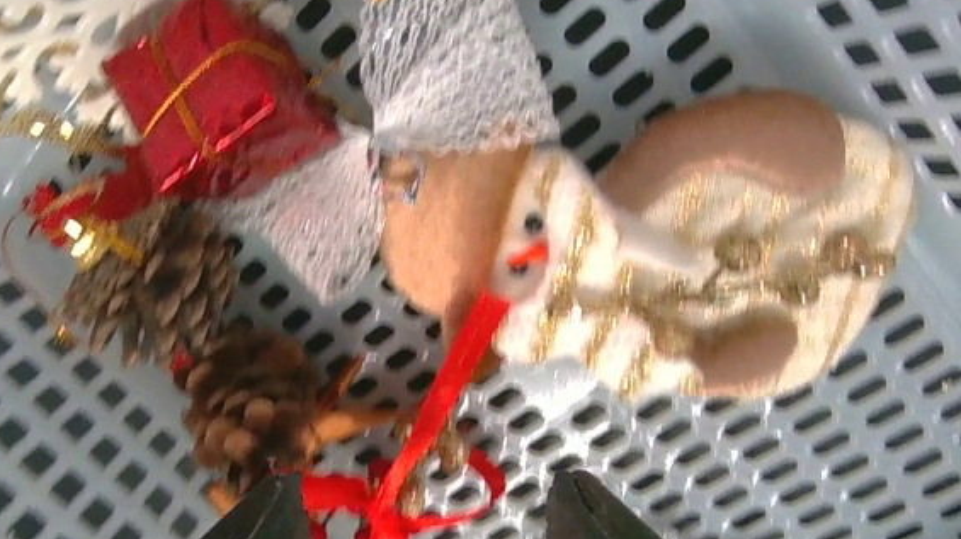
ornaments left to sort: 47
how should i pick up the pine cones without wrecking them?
grip them gently around the middle so the scales don't snap off.
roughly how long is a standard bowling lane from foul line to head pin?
about 60 feet
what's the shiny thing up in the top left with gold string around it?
it's a little red wrapped gift box decoration.
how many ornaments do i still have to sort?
you still have 47 ornaments left to sort.
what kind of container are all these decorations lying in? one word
basket
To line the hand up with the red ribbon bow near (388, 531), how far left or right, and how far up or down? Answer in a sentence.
Shift it 0.4 inches left and 2.7 inches down.
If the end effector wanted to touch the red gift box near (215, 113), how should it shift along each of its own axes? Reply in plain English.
1.7 inches left, 1.7 inches up and 2.5 inches forward in the hand's frame.
